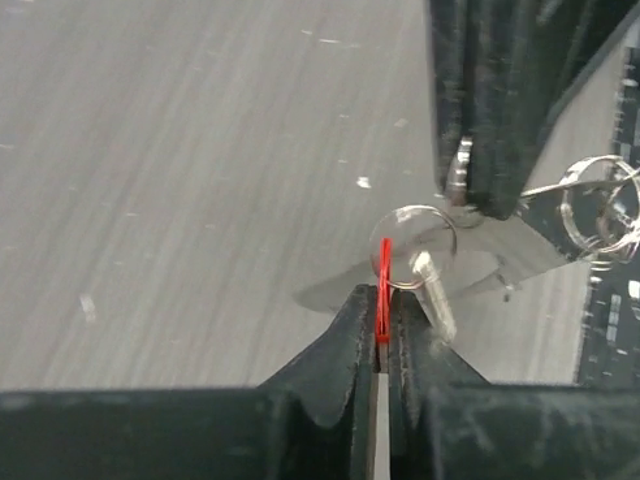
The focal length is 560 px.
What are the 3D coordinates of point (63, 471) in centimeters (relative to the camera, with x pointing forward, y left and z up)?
(3.4, 1.4, -1.3)

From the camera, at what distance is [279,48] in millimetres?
533

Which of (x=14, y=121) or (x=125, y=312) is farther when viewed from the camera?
(x=14, y=121)

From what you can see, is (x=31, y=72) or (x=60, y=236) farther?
(x=31, y=72)

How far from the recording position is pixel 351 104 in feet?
1.626

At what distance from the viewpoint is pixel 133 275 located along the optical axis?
47.3 cm

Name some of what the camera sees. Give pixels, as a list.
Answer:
- keyring (614, 194)
- key (383, 293)

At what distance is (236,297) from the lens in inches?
17.67

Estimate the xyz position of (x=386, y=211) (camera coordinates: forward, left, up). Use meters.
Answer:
(0.452, -0.055, 0.023)

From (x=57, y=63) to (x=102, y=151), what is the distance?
121 millimetres

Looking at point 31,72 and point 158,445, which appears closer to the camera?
point 158,445

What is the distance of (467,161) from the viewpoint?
10.6 cm

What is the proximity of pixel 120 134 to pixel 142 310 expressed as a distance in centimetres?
16.9

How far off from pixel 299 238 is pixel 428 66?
0.196 meters

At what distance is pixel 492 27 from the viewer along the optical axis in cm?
9.3

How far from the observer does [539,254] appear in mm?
411

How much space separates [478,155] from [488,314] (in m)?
0.326

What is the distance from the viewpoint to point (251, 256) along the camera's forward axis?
1.507ft
